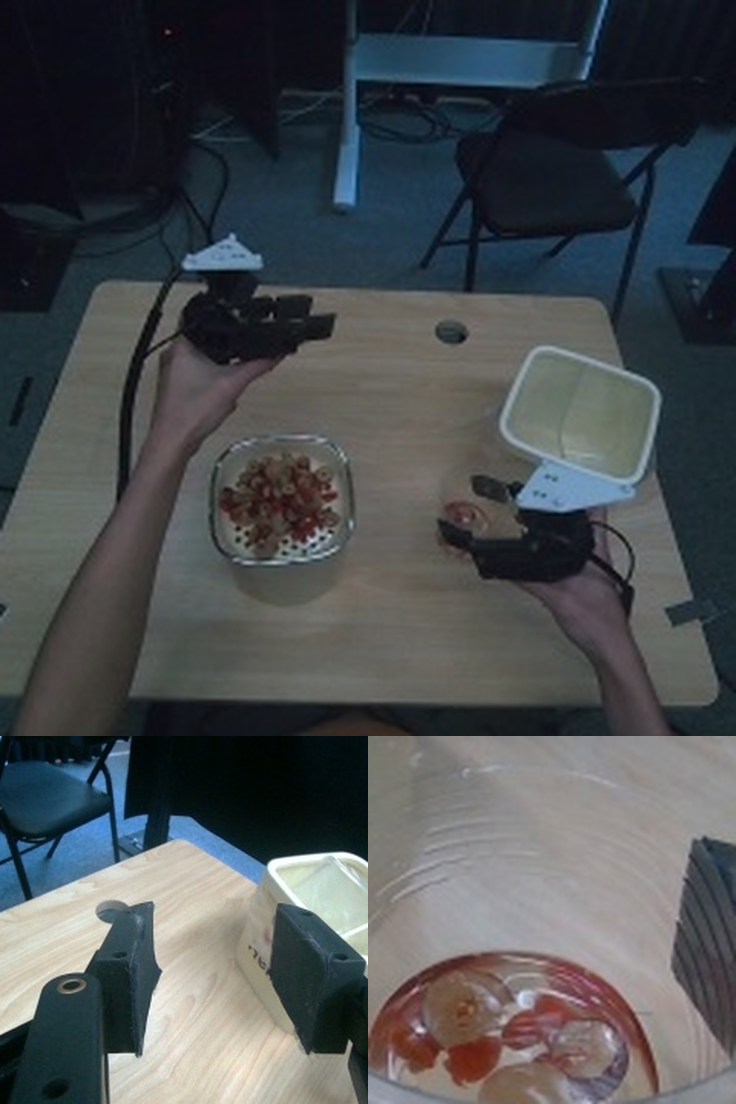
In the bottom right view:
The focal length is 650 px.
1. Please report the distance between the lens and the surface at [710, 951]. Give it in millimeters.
119 mm
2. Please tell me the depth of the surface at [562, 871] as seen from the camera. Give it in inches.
6.1 in
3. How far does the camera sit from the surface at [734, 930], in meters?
0.106 m
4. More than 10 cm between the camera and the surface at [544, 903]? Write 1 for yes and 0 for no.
1
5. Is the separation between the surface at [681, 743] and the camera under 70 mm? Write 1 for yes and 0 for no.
0
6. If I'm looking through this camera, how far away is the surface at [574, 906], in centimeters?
16.2 cm
